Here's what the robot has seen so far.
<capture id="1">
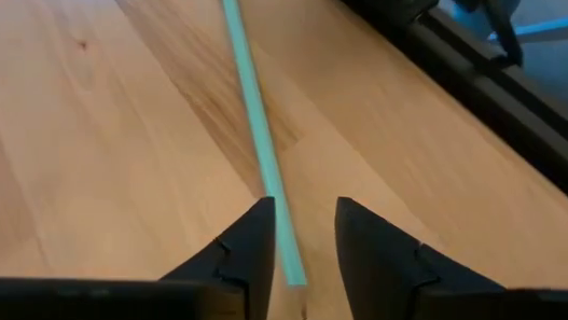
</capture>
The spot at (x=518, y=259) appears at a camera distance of 13.6 centimetres.
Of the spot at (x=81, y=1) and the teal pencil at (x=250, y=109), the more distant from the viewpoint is the spot at (x=81, y=1).
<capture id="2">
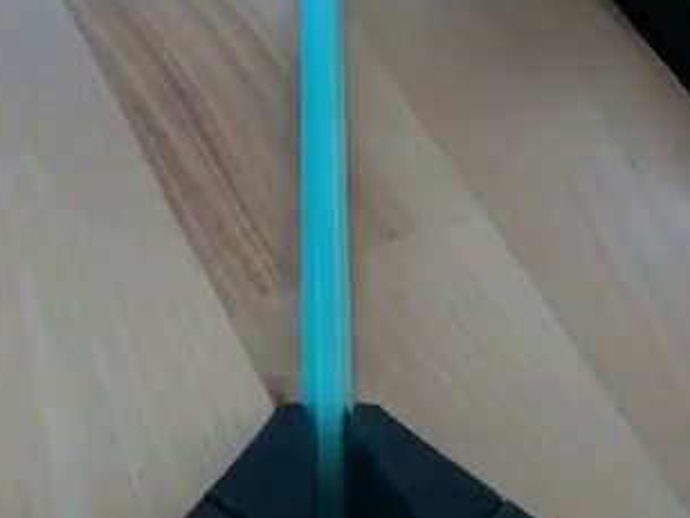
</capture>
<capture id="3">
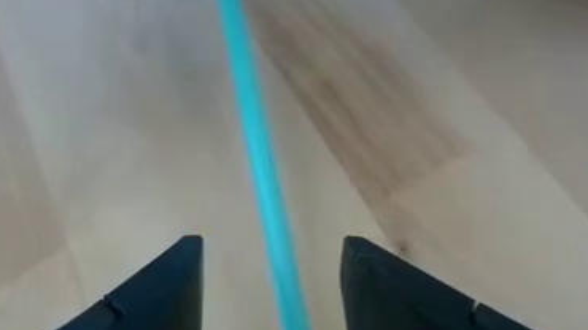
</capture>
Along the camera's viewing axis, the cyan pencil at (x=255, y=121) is 17.1 centimetres out.
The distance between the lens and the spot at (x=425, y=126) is 16.6 centimetres.
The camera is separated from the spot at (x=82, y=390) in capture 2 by 8.9 centimetres.
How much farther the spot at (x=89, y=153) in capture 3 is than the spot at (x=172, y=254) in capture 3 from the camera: 9.2 centimetres.
